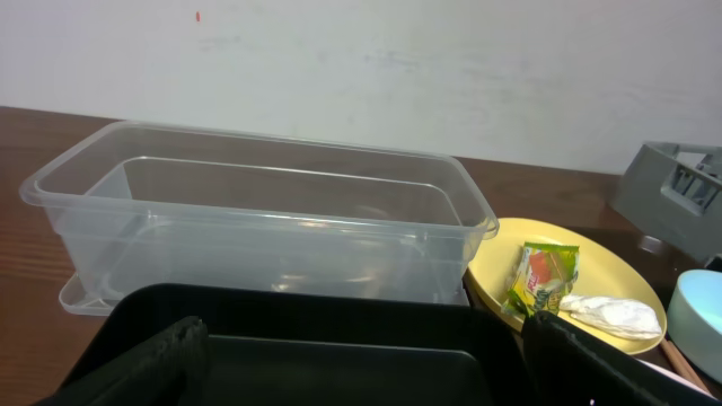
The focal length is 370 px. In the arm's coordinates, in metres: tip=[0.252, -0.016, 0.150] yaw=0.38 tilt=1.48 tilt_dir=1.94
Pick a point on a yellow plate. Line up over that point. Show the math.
Yellow plate: pixel (610, 277)
Going straight down, the gripper lands: below the picture
Offset right in the picture ≈ 0.281 m
Offset up in the picture ≈ 0.219 m
Picture right, in the arm's axes = (cos(yaw), sin(yaw)) = (cos(0.38), sin(0.38)) = (0.929, 0.371)
Picture up, in the arm's axes = (-sin(yaw), cos(yaw)) = (-0.371, 0.929)
Move = offset right × picture right + offset up × picture up = 0.281 × (0.929, 0.371) + 0.219 × (-0.371, 0.929) = (0.180, 0.308) m
Target = tip + move = (0.252, -0.016) + (0.180, 0.308) = (0.432, 0.292) m
Length of the move = √(0.180² + 0.308²) = 0.357 m
Already lined up (within 0.02 m)? 0.357 ≥ 0.02, so no
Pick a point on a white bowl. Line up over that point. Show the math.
White bowl: pixel (695, 305)
Going straight down, the gripper lands: below the picture
Offset right in the picture ≈ 0.305 m
Offset up in the picture ≈ 0.157 m
Picture right, in the arm's axes = (cos(yaw), sin(yaw)) = (cos(0.38), sin(0.38)) = (0.929, 0.371)
Picture up, in the arm's axes = (-sin(yaw), cos(yaw)) = (-0.371, 0.929)
Move = offset right × picture right + offset up × picture up = 0.305 × (0.929, 0.371) + 0.157 × (-0.371, 0.929) = (0.225, 0.259) m
Target = tip + move = (0.252, -0.016) + (0.225, 0.259) = (0.477, 0.243) m
Length of the move = √(0.225² + 0.259²) = 0.343 m
Already lined up (within 0.02 m)? 0.343 ≥ 0.02, so no
